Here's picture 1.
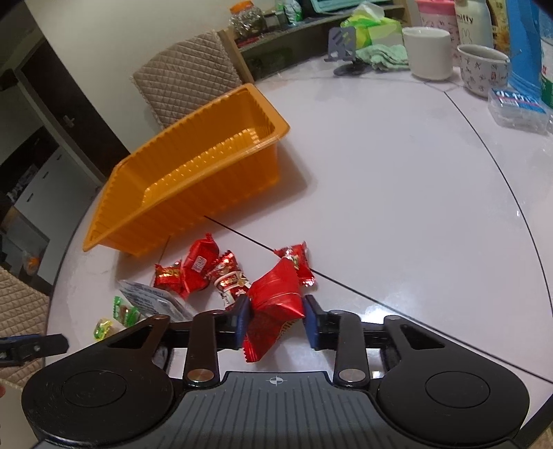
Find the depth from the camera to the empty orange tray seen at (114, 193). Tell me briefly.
Estimated at 33.9 cm.
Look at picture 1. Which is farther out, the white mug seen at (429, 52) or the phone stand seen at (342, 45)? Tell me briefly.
Probably the phone stand.
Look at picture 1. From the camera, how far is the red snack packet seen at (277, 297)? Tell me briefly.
It's 13.1 cm away.
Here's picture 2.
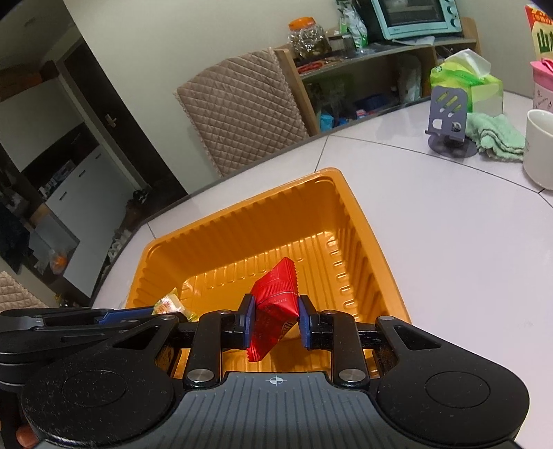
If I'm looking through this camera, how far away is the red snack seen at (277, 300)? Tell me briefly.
12.4 cm from the camera.
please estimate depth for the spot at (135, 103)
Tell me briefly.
Close to 102.8 cm.
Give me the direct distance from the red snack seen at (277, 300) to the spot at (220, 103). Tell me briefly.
~101.0 cm
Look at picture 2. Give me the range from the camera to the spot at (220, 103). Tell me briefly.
Depth: 92.3 cm.
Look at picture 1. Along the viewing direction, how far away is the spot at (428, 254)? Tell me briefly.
It's 17.4 cm away.
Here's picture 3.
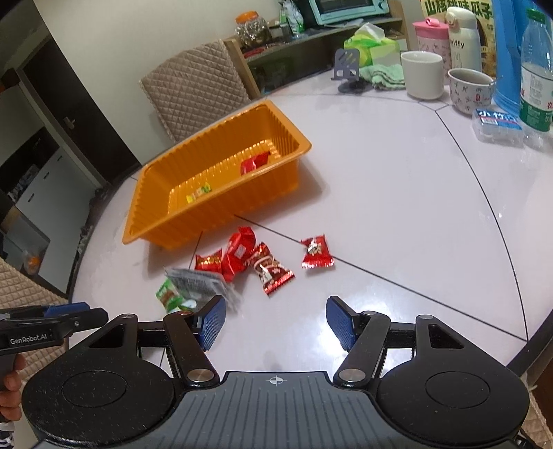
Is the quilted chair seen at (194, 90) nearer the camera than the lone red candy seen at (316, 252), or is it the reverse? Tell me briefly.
The lone red candy is closer to the camera.
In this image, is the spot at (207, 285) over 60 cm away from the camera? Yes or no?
No
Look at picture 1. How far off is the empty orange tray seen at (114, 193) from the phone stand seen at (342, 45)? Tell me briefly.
~47.8 cm
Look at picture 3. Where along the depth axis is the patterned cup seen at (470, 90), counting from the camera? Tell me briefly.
Depth: 27.4 cm.
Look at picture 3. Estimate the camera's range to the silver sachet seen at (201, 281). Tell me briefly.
Close to 24.7 cm.
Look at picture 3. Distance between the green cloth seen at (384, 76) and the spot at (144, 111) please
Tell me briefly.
My estimate is 128.8 cm.
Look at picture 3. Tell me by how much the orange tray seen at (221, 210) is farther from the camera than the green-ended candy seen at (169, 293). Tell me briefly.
Roughly 4.5 cm farther from the camera.
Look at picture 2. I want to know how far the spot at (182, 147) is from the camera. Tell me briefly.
The camera is 125.6 cm from the spot at (182, 147).
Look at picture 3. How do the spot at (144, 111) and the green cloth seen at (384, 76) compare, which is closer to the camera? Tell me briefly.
I'd say the green cloth seen at (384, 76).
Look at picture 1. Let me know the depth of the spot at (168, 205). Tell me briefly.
Maybe 25.4 cm.
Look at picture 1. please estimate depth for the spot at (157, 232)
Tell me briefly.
Estimated at 28.7 cm.
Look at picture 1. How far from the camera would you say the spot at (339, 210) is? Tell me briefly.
Approximately 23.1 cm.
